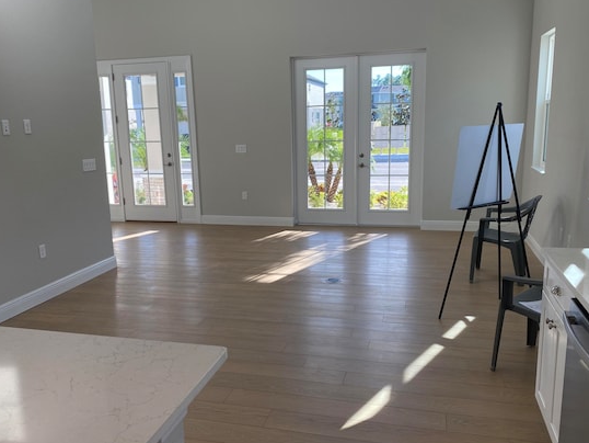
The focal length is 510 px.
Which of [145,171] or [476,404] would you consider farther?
[145,171]

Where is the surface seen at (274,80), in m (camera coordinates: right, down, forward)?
(-0.28, -1.95, 7.06)

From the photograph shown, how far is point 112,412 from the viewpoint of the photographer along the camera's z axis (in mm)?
1021

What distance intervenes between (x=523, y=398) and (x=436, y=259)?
9.33 ft

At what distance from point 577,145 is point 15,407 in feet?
14.2

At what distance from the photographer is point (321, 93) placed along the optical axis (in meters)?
7.06

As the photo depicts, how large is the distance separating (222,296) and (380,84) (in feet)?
12.8

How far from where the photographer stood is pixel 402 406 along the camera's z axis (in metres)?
2.62

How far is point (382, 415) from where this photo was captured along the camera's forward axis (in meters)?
2.55

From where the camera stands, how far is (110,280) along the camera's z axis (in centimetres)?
494

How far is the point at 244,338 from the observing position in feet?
11.6

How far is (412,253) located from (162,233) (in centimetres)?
349

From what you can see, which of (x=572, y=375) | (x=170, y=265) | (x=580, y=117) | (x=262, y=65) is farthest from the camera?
(x=262, y=65)

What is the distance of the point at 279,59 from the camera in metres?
7.00

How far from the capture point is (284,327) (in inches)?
145

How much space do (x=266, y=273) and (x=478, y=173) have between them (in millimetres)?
2306

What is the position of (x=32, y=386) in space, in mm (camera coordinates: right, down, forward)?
(-588, 369, 1121)

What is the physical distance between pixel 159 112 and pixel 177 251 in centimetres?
256

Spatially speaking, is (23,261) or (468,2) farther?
(468,2)

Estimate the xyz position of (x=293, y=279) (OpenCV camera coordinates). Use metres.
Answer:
(-0.01, 0.55, 4.85)

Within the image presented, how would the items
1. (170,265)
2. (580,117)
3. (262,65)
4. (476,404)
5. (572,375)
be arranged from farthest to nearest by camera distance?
(262,65) → (170,265) → (580,117) → (476,404) → (572,375)

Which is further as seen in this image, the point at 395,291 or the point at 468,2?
the point at 468,2

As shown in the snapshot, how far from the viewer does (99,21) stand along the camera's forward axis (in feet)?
24.4
